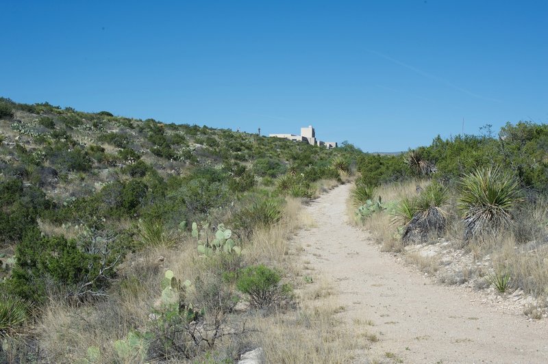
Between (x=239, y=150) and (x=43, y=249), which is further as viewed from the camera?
(x=239, y=150)

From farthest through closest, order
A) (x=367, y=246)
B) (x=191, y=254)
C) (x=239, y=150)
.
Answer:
(x=239, y=150), (x=367, y=246), (x=191, y=254)

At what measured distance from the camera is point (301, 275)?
8508 mm

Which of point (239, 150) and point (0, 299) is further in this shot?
point (239, 150)

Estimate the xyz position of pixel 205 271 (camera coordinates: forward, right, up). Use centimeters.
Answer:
(814, -128, -170)

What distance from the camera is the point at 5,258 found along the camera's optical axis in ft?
37.3

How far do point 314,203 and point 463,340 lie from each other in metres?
15.1

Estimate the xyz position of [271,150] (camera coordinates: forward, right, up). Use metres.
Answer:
(45.59, -0.25, 3.36)

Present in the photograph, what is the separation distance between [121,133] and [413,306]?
3328cm

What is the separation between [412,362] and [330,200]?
16.9 m

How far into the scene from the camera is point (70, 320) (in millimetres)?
6215

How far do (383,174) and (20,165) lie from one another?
17.9 meters

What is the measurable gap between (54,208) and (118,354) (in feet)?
43.8

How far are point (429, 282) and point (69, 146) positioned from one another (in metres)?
25.9

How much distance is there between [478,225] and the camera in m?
8.70

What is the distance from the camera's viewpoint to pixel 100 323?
233 inches

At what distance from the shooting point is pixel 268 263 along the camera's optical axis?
9.01 metres

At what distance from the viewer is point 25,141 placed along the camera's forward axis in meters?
26.8

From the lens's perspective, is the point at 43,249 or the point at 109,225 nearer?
the point at 43,249

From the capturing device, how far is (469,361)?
4.55m

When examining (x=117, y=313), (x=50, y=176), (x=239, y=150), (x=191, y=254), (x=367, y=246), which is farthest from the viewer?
(x=239, y=150)

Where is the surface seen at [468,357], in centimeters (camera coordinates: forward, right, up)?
(466, 209, -189)

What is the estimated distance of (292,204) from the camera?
672 inches
